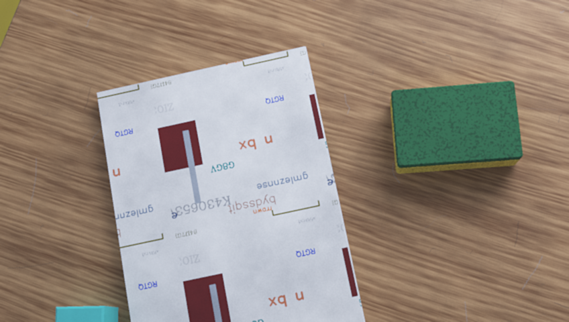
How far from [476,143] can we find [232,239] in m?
0.190

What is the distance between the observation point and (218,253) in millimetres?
588

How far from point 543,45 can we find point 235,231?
0.896 feet

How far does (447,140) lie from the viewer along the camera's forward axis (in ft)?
1.869

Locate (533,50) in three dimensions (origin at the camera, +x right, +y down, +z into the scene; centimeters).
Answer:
(18.9, -8.4, 60.6)

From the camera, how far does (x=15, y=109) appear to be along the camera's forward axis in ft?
2.095

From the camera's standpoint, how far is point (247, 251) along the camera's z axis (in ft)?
1.924

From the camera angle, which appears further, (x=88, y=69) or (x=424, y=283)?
(x=88, y=69)

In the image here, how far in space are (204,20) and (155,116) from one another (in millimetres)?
89

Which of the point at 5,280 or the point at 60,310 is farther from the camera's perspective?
the point at 5,280

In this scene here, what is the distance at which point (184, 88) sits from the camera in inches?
24.34

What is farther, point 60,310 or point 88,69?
point 88,69

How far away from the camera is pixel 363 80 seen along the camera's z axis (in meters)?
0.615

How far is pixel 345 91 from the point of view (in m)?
0.614

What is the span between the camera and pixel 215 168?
23.71 inches

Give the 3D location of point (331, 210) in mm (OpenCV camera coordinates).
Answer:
(35, 37, 586)

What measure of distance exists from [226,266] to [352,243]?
0.311ft

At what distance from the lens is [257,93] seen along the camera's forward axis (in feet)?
2.006

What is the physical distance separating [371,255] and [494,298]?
9.3 centimetres

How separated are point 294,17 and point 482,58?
149 millimetres

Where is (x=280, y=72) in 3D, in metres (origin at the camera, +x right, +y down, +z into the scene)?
(-0.003, -0.068, 0.613)
